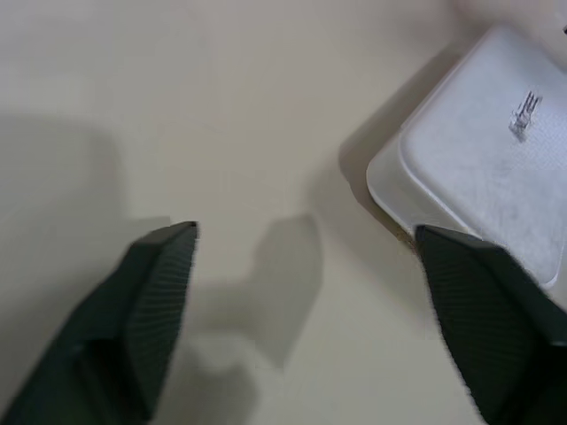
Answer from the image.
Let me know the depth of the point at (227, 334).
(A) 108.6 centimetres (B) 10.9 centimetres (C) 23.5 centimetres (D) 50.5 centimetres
B
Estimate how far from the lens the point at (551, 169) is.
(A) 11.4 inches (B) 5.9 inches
B
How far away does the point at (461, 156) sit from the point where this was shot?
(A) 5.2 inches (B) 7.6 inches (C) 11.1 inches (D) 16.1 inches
A
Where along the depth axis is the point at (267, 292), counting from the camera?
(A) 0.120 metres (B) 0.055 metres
A
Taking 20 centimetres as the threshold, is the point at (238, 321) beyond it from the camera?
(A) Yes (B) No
B
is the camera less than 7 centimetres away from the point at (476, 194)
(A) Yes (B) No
B
